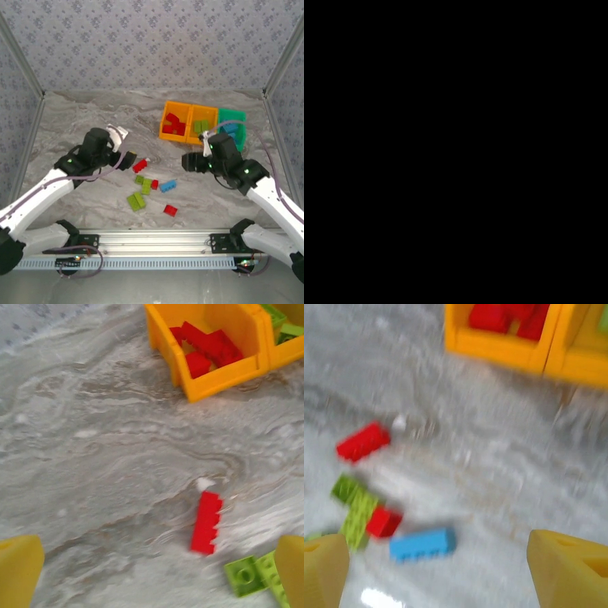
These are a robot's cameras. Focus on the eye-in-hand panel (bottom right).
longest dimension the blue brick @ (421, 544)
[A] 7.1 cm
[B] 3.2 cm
A
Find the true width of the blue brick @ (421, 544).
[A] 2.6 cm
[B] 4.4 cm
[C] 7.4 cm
A
